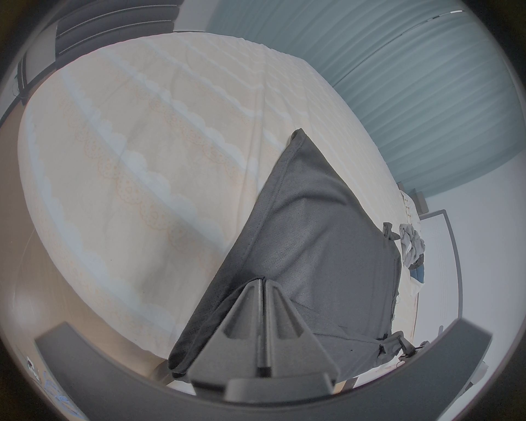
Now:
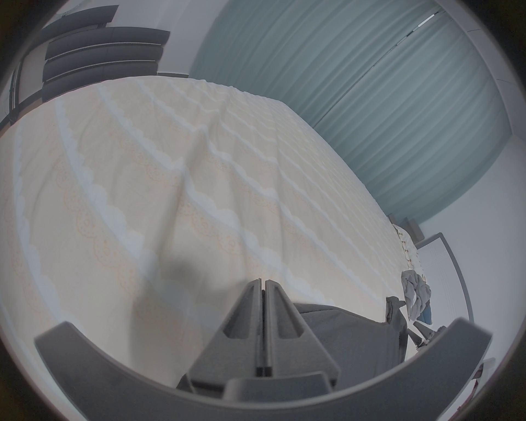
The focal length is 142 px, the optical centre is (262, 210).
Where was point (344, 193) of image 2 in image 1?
[354, 139]
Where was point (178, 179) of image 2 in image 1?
[258, 94]
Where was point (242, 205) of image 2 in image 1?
[290, 115]
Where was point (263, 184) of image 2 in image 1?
[299, 109]
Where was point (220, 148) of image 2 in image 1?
[272, 86]
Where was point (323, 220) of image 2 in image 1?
[335, 143]
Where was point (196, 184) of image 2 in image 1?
[267, 99]
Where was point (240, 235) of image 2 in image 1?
[292, 125]
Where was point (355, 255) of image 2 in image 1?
[358, 175]
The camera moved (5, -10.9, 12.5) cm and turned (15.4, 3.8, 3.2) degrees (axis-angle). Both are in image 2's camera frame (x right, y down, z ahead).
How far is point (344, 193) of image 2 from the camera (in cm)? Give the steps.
Same point in image 1: (354, 139)
Lens distortion: too large to triangulate
Depth ≈ 42.9 cm
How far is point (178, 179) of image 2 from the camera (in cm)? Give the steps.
Same point in image 1: (258, 94)
Lens distortion: too large to triangulate
Depth ≈ 12.2 cm
